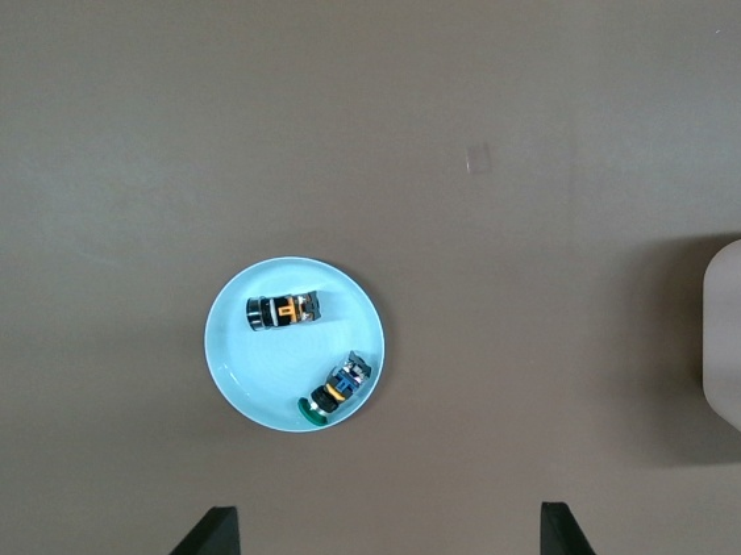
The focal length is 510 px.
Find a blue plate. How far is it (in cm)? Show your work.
Location: (267, 368)
Endpoints: (205, 344), (383, 344)
Apparent size = 383 - 205 = 178 px
Real size: about 18.5 cm
Depth = focal length * real size / apparent size = 510 * 18.5 / 178 = 53.0 cm
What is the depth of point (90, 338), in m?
0.54
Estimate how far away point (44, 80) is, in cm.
49.9
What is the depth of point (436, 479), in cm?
57.0
